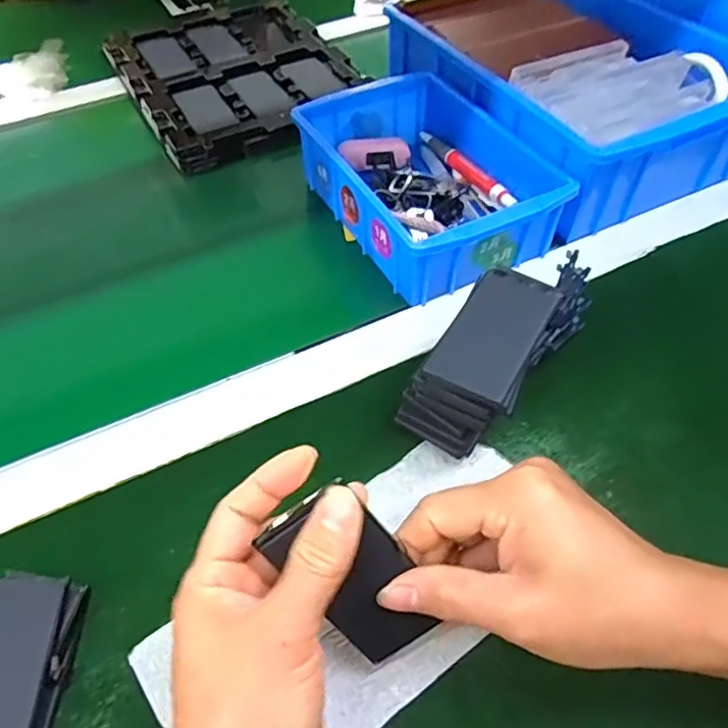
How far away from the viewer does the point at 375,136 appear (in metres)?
0.532

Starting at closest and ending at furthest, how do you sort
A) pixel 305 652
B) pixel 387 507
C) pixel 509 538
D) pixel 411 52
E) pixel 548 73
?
pixel 305 652 < pixel 509 538 < pixel 387 507 < pixel 548 73 < pixel 411 52

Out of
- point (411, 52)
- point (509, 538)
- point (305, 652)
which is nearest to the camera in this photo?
point (305, 652)

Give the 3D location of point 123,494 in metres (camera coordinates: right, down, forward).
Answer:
(-0.137, 0.074, 0.342)

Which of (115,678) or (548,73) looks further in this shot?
(548,73)

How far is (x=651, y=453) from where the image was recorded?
359 millimetres

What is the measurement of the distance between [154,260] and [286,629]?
0.438 m

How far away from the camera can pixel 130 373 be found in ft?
1.902

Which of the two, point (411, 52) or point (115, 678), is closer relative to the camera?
point (115, 678)

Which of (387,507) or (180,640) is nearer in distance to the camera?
(180,640)

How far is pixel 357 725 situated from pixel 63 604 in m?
0.150

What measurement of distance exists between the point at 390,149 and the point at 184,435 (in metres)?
0.296

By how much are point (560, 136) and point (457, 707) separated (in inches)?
14.09

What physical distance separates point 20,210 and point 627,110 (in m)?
0.478

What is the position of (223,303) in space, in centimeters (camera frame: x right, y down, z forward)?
(-13.9, -6.0, 60.1)

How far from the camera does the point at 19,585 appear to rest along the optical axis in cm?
28.8

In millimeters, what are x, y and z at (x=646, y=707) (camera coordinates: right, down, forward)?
(125, 152, 273)

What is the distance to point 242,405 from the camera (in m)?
0.379

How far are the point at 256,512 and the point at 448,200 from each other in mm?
287

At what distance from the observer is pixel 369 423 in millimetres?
379

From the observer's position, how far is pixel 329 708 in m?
0.274

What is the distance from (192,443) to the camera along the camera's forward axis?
361 mm

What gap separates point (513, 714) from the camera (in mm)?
273
